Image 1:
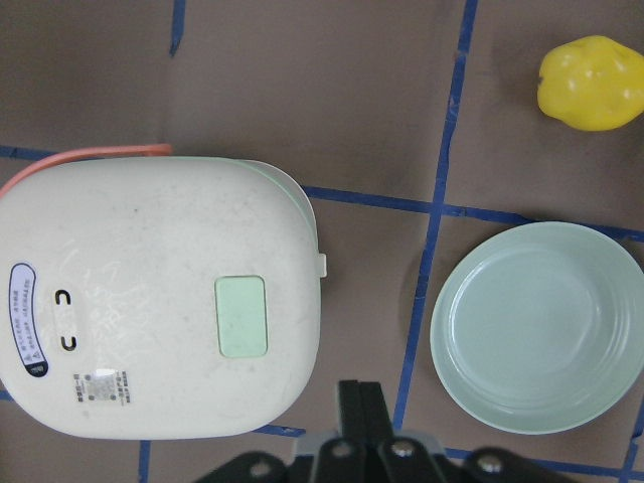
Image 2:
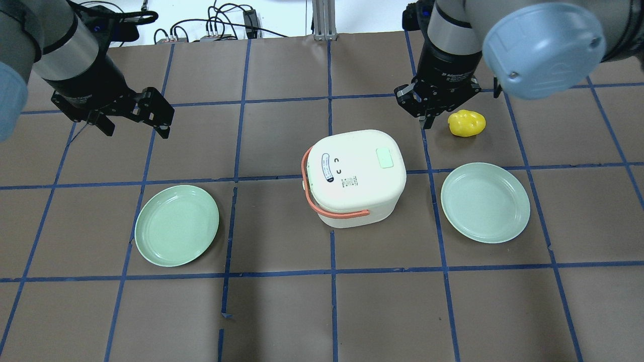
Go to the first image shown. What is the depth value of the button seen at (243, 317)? 245 mm
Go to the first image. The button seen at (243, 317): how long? 45 mm
